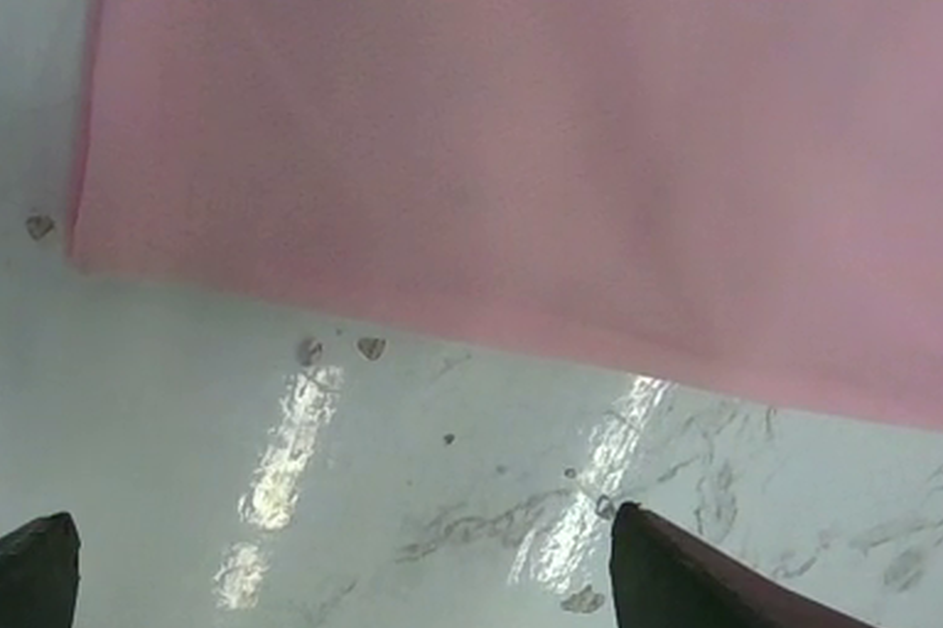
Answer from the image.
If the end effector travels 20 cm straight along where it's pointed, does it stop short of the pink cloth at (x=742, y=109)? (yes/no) No.
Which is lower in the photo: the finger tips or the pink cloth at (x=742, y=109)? The finger tips.
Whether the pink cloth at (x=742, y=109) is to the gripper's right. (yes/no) Yes.
